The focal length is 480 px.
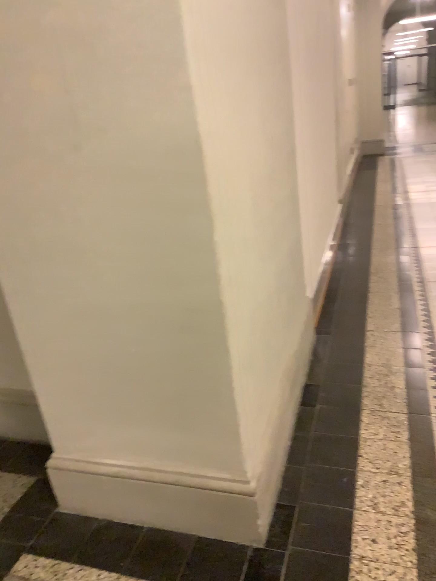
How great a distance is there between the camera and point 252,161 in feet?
6.43

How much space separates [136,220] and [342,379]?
62.4 inches

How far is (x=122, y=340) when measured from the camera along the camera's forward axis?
4.98 ft

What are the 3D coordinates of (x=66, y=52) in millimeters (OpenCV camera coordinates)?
(-376, -578, 1205)

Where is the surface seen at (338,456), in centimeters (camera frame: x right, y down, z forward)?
(50, 71, 198)

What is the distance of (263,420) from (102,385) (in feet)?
2.29

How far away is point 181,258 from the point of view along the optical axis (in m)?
1.35

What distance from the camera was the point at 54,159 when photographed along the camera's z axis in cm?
133

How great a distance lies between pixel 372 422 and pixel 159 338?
1.18m

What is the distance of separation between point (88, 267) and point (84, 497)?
0.95 metres

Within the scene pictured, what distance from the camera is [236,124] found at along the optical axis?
1723mm

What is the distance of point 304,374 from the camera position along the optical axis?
259 cm

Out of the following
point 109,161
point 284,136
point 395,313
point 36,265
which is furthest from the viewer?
point 395,313

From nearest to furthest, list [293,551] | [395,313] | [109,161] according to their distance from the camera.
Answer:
[109,161]
[293,551]
[395,313]

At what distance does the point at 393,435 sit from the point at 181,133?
157 cm

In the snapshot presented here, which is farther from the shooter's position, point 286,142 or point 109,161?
point 286,142

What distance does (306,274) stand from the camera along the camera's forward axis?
3.65m

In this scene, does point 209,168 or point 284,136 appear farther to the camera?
point 284,136

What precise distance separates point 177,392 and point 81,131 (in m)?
0.82

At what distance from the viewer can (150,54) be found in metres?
1.15

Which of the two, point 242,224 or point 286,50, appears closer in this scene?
point 242,224

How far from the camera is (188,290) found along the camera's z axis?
1379 mm

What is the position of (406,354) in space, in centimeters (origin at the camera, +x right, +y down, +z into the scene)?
(105, 39, 267)
